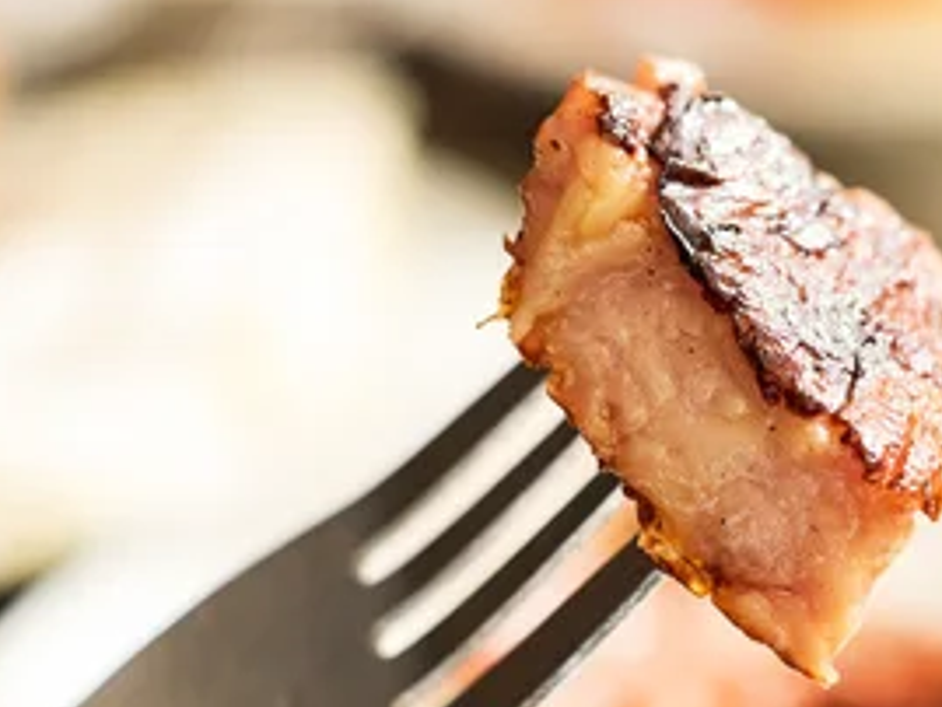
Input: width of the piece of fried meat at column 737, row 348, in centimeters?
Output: Just about 2.6 cm.
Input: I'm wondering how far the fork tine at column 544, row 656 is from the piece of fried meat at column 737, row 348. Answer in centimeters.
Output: 2.9 cm
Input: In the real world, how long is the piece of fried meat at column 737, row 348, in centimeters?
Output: 4.0 cm, roughly.
